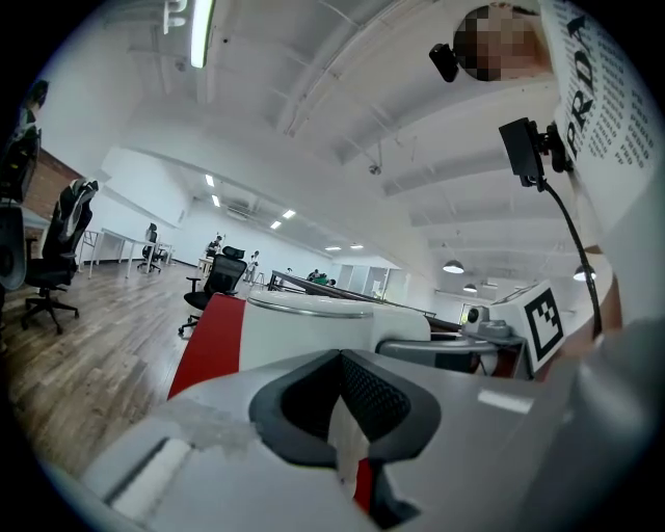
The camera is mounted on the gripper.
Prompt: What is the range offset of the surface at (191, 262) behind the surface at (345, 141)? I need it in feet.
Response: Something like 5.5 feet.

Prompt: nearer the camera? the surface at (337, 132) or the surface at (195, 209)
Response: Should be the surface at (337, 132).

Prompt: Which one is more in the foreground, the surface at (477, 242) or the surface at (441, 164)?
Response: Pretty sure it's the surface at (441, 164).

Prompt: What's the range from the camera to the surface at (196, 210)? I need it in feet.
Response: 12.9 feet from the camera.

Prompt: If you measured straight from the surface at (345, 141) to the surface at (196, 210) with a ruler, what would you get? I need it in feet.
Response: Looks like 16.1 feet.

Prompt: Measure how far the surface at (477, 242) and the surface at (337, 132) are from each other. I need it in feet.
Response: Best guess: 15.1 feet.

